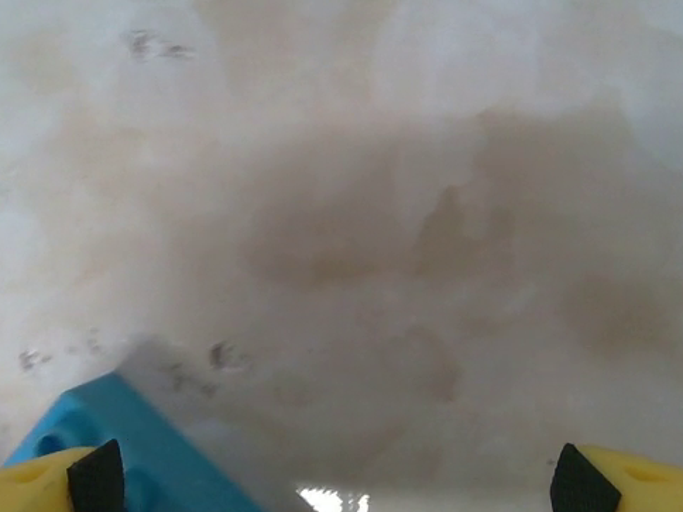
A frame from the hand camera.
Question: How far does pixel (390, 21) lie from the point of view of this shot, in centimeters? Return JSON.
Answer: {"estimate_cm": 11.9}

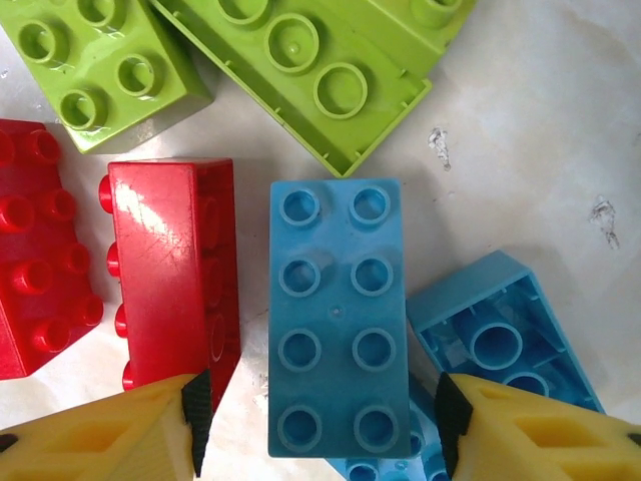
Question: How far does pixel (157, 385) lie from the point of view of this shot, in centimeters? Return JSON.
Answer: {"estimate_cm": 8.3}

